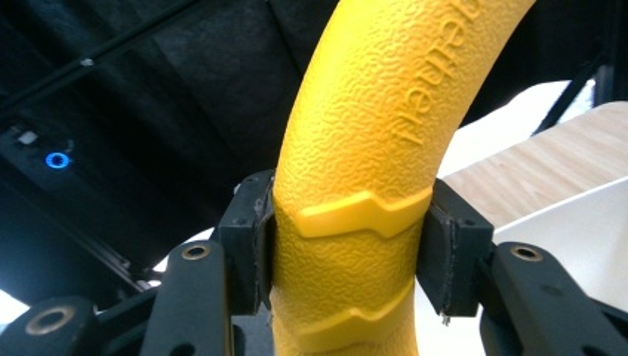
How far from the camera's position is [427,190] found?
0.256 ft

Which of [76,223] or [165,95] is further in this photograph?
[76,223]

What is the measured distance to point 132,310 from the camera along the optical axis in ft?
0.210

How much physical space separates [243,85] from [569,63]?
118.5cm

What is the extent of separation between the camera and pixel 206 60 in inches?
40.11

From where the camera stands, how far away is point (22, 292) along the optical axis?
1274mm

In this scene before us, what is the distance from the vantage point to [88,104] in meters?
1.053

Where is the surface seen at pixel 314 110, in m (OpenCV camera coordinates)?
(0.000, -0.015, 0.072)

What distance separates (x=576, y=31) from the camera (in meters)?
1.107

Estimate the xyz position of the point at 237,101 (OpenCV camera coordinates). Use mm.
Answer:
(-262, -263, 1115)

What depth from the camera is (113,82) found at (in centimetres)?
101.0

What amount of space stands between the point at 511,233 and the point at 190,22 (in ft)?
3.292

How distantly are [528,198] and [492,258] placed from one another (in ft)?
1.388

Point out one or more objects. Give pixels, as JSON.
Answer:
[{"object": "yellow ring", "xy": [371, 184]}]

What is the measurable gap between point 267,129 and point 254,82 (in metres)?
0.180

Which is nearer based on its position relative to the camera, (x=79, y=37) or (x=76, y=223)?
(x=79, y=37)

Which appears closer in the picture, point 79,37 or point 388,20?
point 388,20

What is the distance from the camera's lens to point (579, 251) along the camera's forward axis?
272mm
